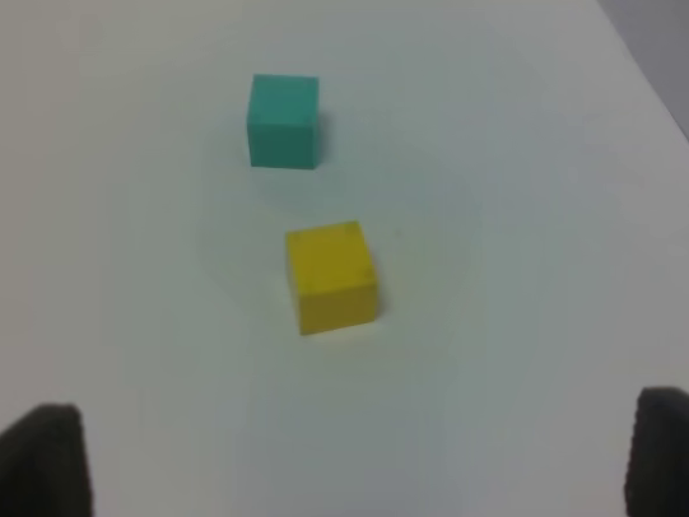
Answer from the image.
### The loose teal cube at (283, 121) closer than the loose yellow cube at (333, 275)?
no

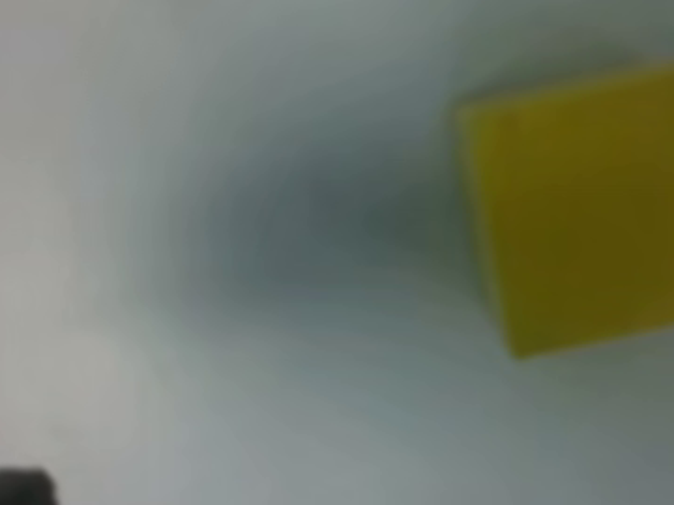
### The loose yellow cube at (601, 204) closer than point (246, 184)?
yes

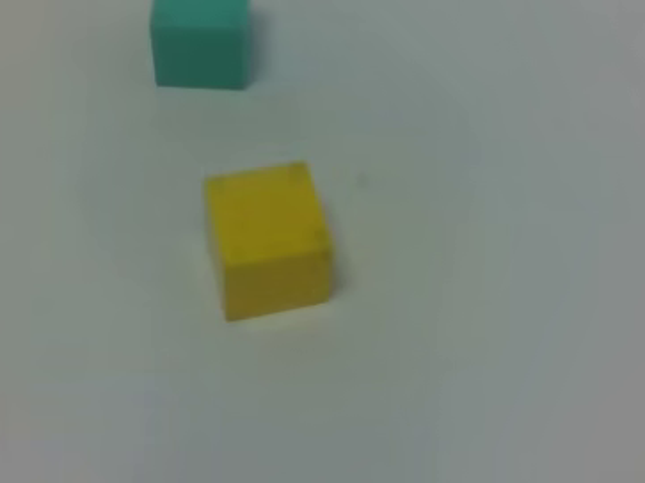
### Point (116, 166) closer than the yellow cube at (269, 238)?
no

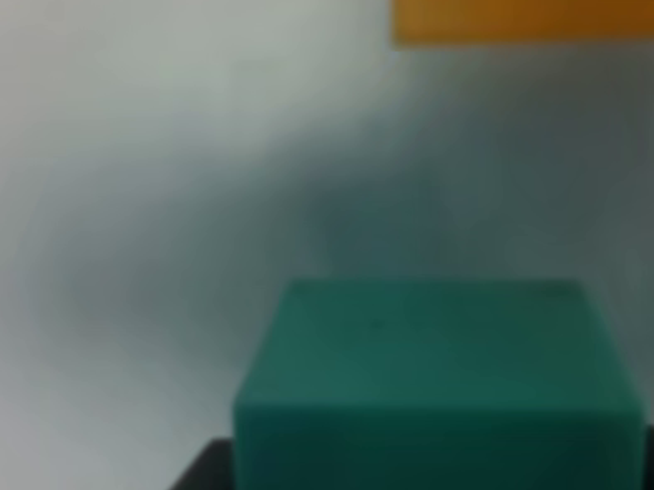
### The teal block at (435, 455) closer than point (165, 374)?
yes

